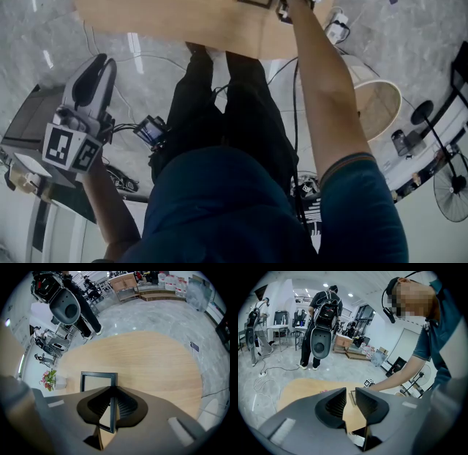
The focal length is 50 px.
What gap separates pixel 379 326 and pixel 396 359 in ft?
7.970

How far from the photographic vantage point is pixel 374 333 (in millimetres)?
3425

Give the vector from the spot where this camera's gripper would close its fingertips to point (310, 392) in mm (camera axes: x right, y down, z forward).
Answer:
(-381, 217, 267)

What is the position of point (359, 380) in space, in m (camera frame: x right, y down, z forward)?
(0.197, 0.504, 1.435)

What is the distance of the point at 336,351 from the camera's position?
217.3cm

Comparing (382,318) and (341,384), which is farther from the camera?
(382,318)

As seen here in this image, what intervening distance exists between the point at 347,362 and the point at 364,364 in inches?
33.47

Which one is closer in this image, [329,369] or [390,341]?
[329,369]

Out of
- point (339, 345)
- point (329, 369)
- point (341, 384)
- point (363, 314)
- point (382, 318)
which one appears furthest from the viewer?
point (363, 314)

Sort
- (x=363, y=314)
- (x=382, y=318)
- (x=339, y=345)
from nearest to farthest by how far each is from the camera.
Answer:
(x=339, y=345)
(x=382, y=318)
(x=363, y=314)

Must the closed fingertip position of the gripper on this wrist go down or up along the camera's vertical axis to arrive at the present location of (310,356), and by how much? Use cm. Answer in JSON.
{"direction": "up", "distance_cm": 24.7}

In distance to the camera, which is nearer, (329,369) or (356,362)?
(329,369)

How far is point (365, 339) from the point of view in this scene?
3.248 meters

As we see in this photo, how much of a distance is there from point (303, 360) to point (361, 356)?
8.425 ft

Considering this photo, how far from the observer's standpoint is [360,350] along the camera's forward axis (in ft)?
10.754

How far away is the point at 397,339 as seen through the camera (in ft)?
7.530

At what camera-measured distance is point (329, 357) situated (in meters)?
1.837

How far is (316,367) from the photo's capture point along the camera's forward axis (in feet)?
3.751

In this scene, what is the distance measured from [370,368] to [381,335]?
92.88 inches

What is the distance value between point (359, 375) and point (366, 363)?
1196 millimetres

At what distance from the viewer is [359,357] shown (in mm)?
2692

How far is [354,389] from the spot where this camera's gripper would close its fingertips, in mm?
584

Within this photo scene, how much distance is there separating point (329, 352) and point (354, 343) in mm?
2446

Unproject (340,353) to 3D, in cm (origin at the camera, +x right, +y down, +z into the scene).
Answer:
(-54.5, -41.5, 243.4)

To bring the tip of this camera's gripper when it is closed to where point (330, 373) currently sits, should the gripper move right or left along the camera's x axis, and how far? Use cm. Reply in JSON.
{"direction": "left", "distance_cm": 53.0}

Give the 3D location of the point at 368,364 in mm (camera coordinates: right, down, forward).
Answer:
(831, 89, 2653)

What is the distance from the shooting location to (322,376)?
1090 mm
